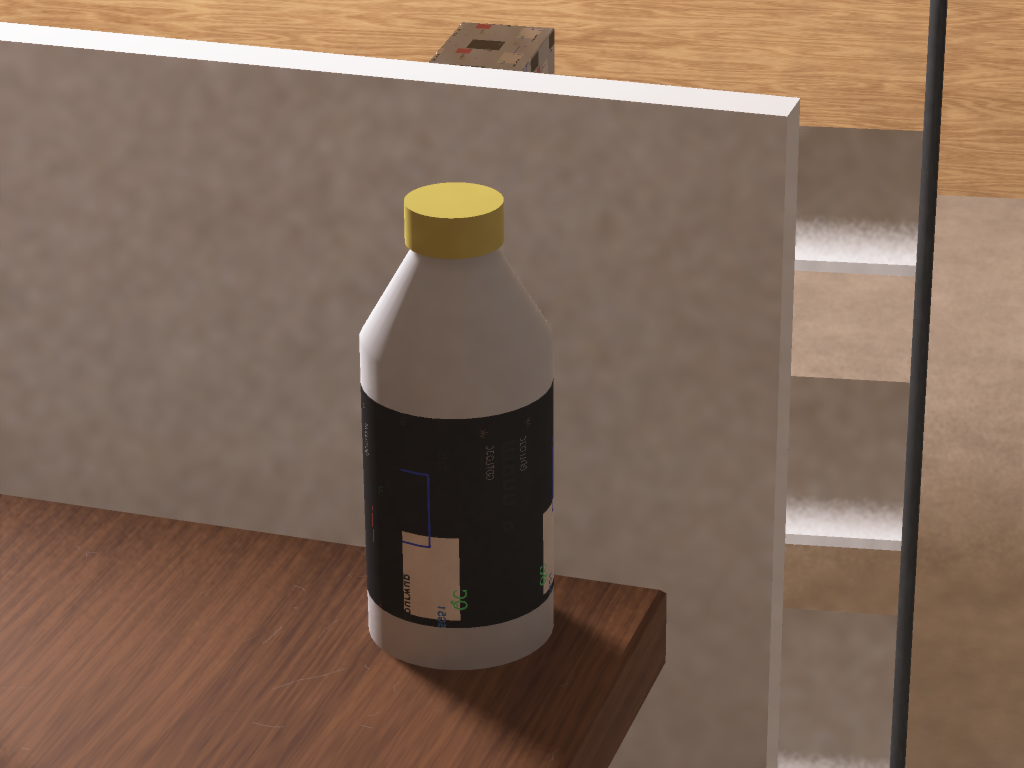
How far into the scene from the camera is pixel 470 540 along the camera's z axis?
0.894 metres

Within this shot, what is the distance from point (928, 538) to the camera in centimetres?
271.4

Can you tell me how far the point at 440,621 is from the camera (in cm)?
90.6

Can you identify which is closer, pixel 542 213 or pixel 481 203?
pixel 481 203

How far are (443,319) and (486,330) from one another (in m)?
0.013

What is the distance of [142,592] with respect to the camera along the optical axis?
3.152 ft

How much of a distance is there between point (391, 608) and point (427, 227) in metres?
0.125

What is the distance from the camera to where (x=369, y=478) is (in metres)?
0.905

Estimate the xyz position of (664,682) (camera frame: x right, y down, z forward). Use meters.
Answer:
(0.058, 0.113, 1.112)

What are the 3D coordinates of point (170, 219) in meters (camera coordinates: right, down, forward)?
(-0.128, -0.062, 1.097)

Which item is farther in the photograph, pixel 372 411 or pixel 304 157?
pixel 304 157

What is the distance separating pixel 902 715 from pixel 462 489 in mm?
1089

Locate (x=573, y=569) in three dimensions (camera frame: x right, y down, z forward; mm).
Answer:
(23, 70, 1104)

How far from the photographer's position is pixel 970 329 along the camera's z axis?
315.2 cm

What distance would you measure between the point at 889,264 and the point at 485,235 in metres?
0.960

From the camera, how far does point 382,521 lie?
35.59 inches

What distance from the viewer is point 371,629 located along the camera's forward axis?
3.054 feet

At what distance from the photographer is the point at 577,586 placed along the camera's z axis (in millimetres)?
962

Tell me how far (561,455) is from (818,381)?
103.6cm

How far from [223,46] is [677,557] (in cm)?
25.2
